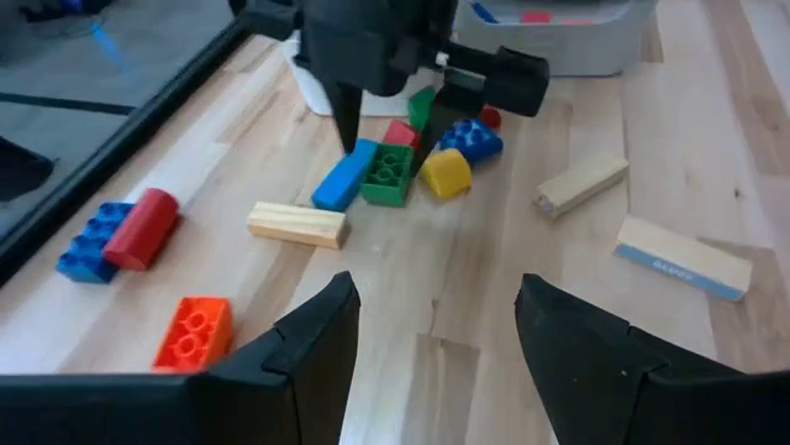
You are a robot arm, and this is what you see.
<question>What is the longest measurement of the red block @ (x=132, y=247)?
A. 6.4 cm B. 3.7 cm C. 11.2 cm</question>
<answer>A</answer>
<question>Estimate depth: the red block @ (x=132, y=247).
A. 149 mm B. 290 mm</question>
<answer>B</answer>
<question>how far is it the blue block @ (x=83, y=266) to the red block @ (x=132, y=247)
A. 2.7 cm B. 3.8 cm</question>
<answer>B</answer>
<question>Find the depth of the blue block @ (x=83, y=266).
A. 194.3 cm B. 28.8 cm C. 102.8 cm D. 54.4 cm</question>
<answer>B</answer>
